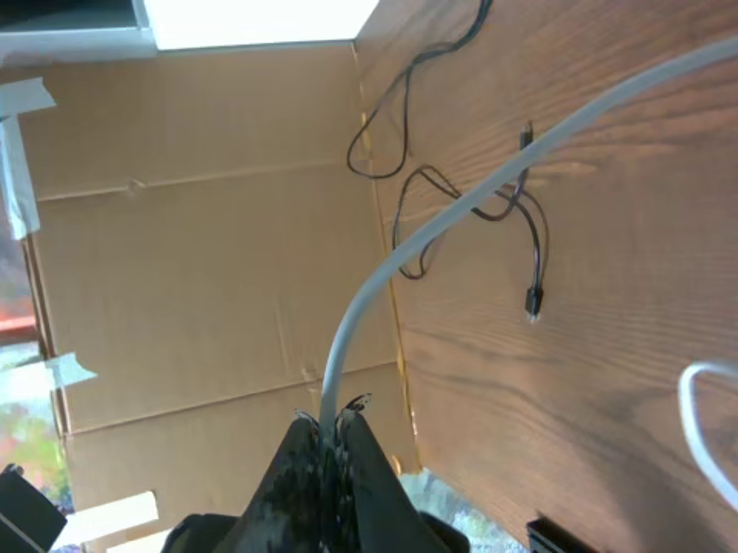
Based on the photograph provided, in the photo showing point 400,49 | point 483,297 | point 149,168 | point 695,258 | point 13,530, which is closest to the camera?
point 13,530

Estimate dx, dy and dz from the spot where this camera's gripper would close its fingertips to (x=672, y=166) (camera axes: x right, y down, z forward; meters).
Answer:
(0.229, -0.114, 0.288)

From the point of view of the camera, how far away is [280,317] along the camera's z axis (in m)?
0.876

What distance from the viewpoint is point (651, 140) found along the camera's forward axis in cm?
39.5

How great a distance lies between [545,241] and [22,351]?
78.2 cm

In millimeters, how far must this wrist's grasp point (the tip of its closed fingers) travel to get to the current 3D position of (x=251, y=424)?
826

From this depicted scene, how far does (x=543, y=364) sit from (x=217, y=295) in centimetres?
53.2

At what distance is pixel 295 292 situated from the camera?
0.884 meters

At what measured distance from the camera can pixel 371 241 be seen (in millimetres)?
927

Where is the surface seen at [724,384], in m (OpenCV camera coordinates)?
(0.249, 0.076, 0.376)

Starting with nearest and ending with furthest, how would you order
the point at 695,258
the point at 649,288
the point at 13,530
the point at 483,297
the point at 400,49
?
the point at 13,530 → the point at 695,258 → the point at 649,288 → the point at 483,297 → the point at 400,49

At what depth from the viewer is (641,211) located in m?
0.414

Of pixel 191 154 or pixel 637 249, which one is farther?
pixel 191 154

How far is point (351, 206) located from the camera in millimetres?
915

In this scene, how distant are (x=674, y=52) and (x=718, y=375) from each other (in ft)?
0.753

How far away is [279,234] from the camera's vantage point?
2.866 ft

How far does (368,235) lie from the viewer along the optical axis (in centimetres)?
92.5

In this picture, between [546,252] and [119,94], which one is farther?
[119,94]

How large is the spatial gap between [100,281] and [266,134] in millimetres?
378

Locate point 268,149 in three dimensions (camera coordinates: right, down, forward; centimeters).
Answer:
(-17.9, -22.4, 86.6)

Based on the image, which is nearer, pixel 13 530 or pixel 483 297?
pixel 13 530

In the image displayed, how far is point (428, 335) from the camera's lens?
32.51 inches

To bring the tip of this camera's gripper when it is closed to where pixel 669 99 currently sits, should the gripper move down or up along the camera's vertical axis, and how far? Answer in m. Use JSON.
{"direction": "up", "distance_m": 0.161}

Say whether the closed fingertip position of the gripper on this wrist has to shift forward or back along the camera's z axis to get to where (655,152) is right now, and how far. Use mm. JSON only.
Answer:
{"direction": "forward", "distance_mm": 299}

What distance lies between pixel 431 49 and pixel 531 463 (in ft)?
1.755

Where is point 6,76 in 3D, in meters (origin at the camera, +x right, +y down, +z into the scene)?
(-0.578, -0.322, 0.734)

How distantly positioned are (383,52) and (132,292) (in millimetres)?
568
